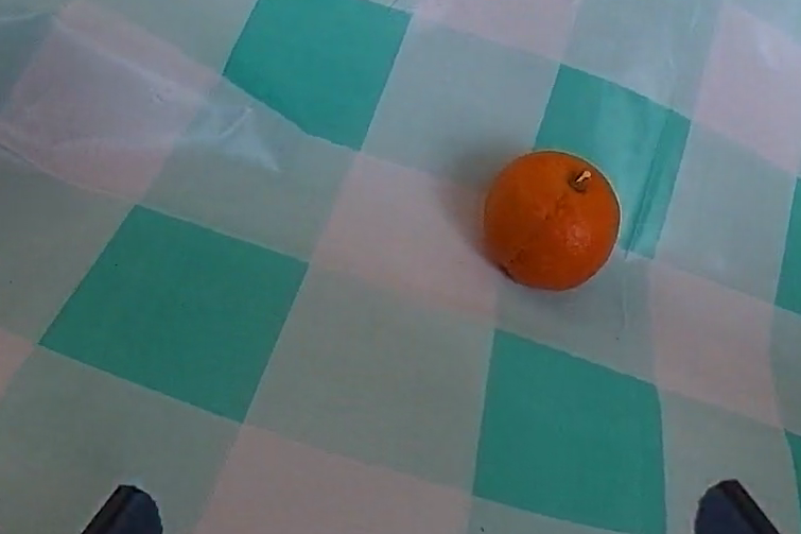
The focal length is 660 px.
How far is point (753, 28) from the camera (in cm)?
22.8
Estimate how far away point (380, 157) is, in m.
0.22
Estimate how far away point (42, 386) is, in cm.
13.5
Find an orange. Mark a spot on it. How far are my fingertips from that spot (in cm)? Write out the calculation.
Where the fingertips would meet: at (429, 479), depth ≈ 13.1 cm
Orange: at (553, 217), depth ≈ 19.2 cm
Forward = object depth - fingertip depth = 19.2 - 13.1 = 6.1 cm
Right of the fingertips ≈ 3.7 cm
Down from the fingertips ≈ -6.2 cm
Straight-line distance = sqrt(forward^2 + right^2 + down^2) = sqrt(6.1^2 + 3.7^2 + (-6.2)^2) = 9.5 cm
